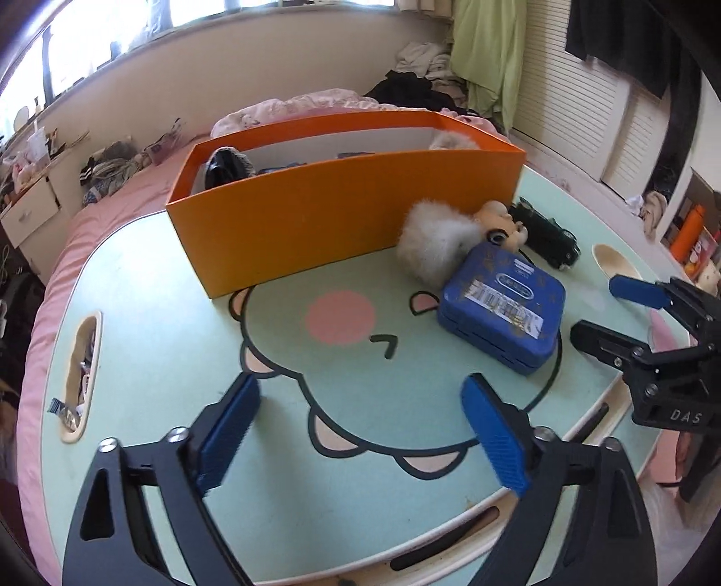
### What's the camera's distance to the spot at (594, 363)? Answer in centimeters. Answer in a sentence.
The distance between the lens and the spot at (594, 363) is 11.9 cm.

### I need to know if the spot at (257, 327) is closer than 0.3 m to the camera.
Yes.

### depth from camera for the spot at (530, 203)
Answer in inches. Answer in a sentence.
Relative to the camera, the spot at (530, 203) sits at a depth of 9.2 in.

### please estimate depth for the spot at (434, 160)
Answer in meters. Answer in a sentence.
Relative to the camera, the spot at (434, 160) sits at a depth of 0.137 m.

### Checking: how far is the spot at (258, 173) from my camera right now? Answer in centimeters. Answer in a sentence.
The spot at (258, 173) has a depth from the camera of 20.3 cm.

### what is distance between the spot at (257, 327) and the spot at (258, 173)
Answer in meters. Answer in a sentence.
Taking depth into account, the spot at (257, 327) and the spot at (258, 173) are 0.141 m apart.

